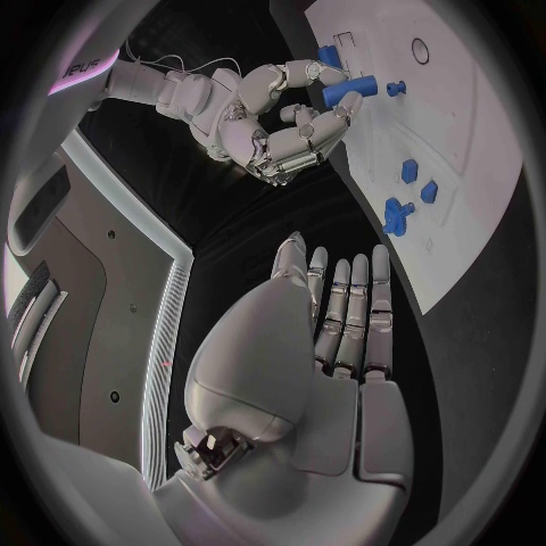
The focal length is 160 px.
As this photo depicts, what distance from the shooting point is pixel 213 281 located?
1122 mm

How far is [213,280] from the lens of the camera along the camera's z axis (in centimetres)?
112.5

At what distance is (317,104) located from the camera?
14.06 inches

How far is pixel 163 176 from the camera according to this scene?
0.860 meters

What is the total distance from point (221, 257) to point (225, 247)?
7.3 cm

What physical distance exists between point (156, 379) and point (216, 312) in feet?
2.400

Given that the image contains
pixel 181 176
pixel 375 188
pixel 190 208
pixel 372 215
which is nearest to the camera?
pixel 375 188

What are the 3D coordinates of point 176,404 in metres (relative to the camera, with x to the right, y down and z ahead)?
(-0.748, 0.798, 0.893)

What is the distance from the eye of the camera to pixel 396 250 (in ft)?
0.829

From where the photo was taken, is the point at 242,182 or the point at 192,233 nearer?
the point at 242,182

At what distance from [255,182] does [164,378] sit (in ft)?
4.641

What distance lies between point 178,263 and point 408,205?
1560mm

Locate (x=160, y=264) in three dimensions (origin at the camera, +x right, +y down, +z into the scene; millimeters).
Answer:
(-986, -72, 1139)

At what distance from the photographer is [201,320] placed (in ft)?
3.461

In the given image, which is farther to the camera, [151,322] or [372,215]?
[151,322]

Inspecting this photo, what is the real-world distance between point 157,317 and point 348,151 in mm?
1490

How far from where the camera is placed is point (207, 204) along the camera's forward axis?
3.588ft

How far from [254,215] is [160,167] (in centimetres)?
73.9

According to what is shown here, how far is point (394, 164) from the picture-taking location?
161 mm

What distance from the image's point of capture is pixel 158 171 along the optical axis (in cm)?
81.9

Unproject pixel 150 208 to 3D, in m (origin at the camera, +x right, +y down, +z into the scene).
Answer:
(-1.071, -0.459, 1.046)

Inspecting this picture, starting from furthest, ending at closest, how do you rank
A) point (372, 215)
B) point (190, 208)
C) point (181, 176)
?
1. point (190, 208)
2. point (181, 176)
3. point (372, 215)

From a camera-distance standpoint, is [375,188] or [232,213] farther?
[232,213]
